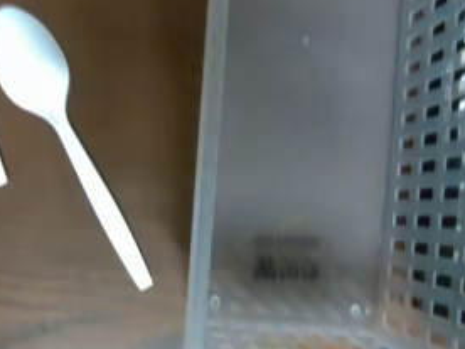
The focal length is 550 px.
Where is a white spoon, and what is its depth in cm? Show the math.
Position in the image: (27, 59)
Edges: (0, 7), (141, 289)
Span in the image = sqrt((141 - 0)**2 + (289 - 7)**2) = 315 px
True span ~ 16.9 cm
Distance from the camera = focal length * true span / span in the image = 550 * 16.9 / 315 = 29.5 cm
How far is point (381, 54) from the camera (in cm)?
30.2
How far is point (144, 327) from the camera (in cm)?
30.0
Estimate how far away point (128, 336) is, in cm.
30.0
